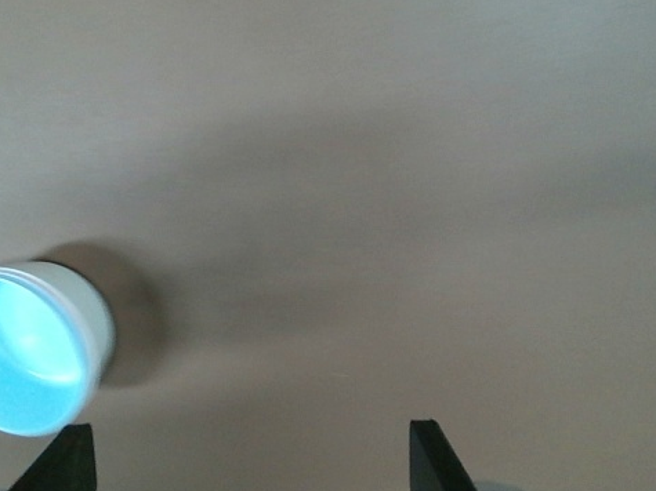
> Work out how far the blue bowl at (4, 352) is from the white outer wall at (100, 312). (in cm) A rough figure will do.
The blue bowl at (4, 352) and the white outer wall at (100, 312) are 8 centimeters apart.
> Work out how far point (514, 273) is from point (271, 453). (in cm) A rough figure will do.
Point (514, 273) and point (271, 453) are 22 centimeters apart.
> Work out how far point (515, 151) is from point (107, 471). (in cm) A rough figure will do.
Point (515, 151) and point (107, 471) are 40 centimeters apart.
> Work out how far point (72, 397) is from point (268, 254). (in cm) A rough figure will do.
Point (72, 397) and point (268, 254) are 16 centimeters apart.
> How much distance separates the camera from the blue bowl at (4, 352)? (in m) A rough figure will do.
Measured from the camera, the blue bowl at (4, 352) is 0.37 meters away.
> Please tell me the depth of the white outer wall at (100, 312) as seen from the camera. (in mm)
The white outer wall at (100, 312) sits 365 millimeters from the camera.
